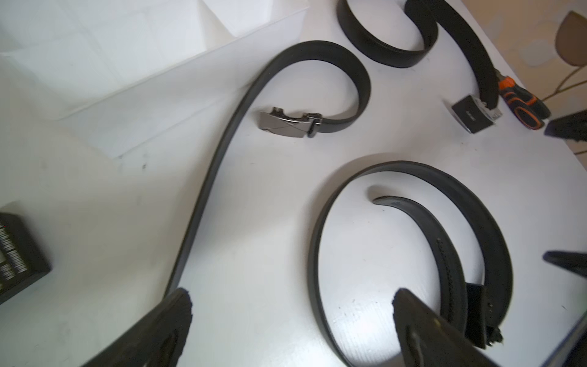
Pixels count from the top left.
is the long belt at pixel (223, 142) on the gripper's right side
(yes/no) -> no
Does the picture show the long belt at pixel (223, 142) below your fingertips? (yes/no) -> No.
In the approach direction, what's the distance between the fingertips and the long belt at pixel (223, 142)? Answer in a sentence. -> The approach depth from the fingertips to the long belt at pixel (223, 142) is about 0.179 meters.
